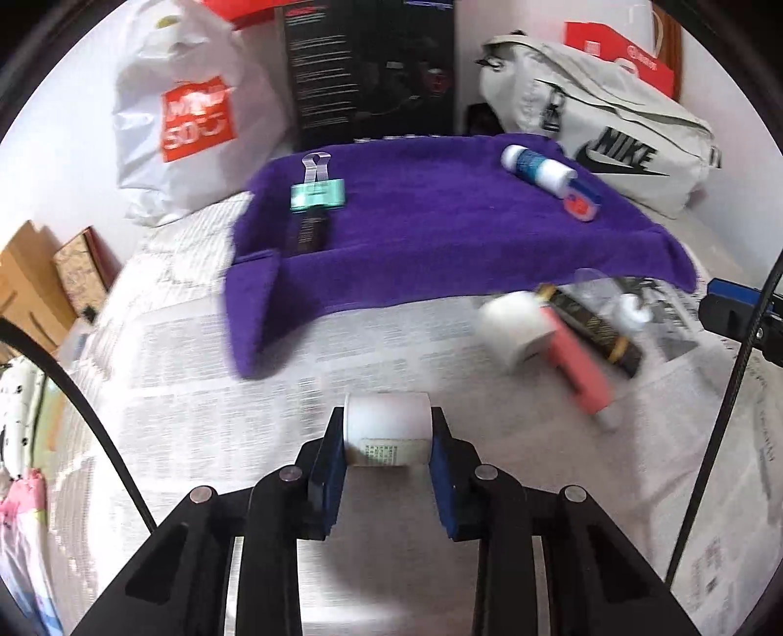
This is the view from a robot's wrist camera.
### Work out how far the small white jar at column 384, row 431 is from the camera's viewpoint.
3.9 inches

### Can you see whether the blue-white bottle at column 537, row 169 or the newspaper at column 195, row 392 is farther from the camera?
the blue-white bottle

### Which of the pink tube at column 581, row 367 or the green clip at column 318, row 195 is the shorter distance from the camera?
the pink tube

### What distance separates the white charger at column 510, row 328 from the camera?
5.0 inches

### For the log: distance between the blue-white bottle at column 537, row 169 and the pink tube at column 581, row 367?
8.9 inches

